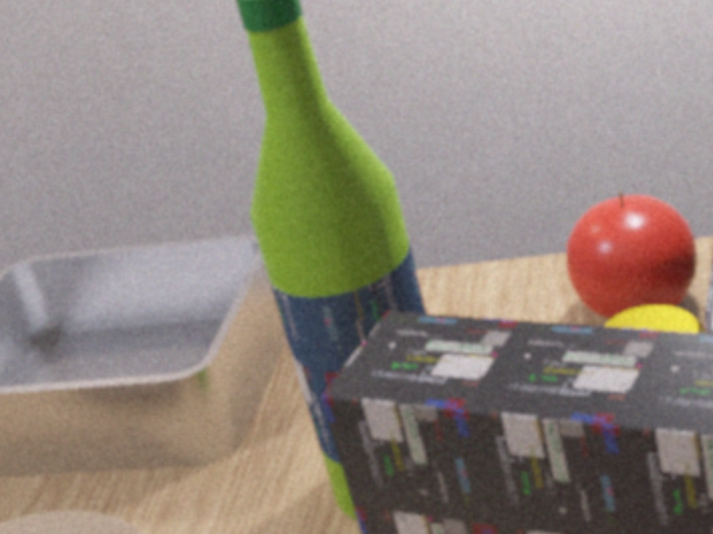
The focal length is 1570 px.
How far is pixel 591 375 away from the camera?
582mm

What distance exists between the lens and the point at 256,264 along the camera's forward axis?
1.020m

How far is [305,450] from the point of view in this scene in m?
0.941

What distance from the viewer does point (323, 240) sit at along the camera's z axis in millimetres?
773

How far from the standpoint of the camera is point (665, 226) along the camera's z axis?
94.0 cm

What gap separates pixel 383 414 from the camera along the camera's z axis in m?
0.602

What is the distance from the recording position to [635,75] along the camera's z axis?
1254 millimetres
